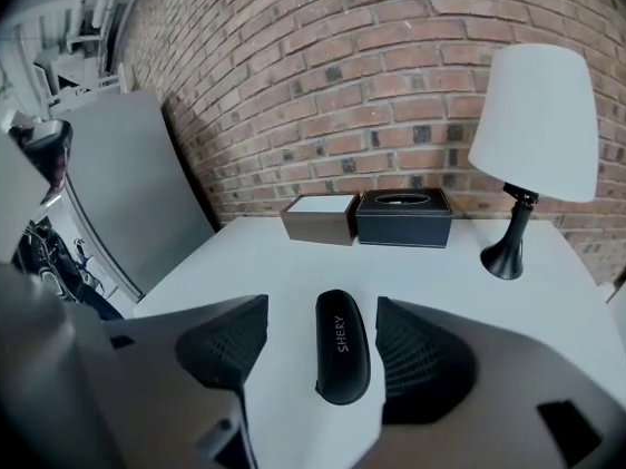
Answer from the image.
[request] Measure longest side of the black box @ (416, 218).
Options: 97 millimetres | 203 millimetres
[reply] 203 millimetres
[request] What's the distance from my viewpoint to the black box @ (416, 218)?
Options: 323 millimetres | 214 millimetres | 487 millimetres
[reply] 323 millimetres
